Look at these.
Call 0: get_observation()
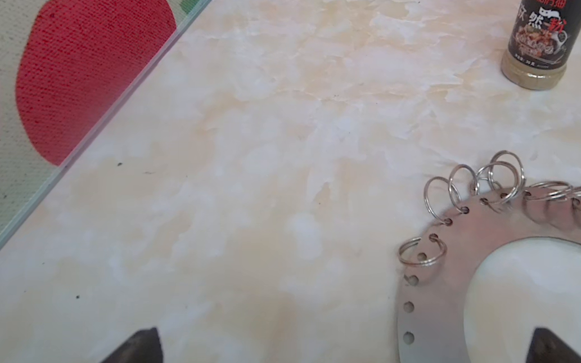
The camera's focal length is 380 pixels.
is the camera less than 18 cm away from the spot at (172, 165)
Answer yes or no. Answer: no
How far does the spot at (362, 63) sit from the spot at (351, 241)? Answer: 13.6 cm
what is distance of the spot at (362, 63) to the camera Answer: 26.8 cm
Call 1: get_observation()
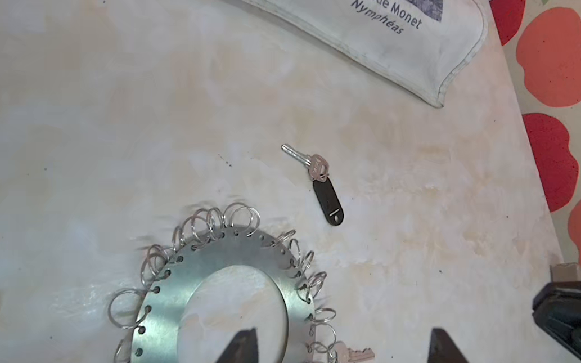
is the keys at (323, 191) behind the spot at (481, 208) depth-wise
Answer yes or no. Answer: no
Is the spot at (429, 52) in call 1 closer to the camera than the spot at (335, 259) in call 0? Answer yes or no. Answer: no
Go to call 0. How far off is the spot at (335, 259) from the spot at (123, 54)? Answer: 28.6 cm
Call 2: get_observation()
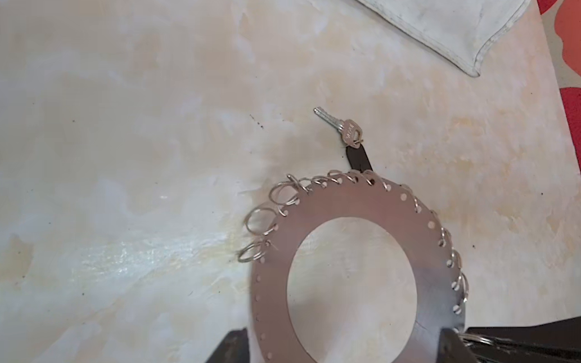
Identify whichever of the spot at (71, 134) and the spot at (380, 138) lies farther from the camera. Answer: the spot at (380, 138)
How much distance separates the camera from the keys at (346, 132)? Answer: 34.1 cm
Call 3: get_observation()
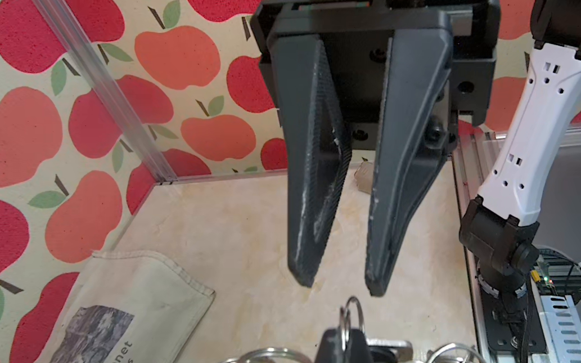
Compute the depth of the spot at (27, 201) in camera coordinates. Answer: 77.3 cm
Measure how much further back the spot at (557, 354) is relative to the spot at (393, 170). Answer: 34.6 cm
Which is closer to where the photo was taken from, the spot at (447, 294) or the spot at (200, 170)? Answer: the spot at (447, 294)
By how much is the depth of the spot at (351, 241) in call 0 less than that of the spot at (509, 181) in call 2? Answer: 27.9 cm
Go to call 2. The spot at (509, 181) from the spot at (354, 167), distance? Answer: 26.7 cm
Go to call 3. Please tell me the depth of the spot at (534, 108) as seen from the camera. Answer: 38.7 cm
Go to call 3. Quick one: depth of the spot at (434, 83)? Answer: 11.8 cm
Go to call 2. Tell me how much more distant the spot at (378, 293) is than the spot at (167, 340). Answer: 8.2 cm
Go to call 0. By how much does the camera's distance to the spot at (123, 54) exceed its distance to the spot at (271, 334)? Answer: 18.8 cm
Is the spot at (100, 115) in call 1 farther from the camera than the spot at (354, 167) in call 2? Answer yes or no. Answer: no
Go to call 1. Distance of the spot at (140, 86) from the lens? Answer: 30.2 cm
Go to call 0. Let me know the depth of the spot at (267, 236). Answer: 20.2 cm
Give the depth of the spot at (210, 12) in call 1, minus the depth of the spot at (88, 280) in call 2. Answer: 10.9 cm
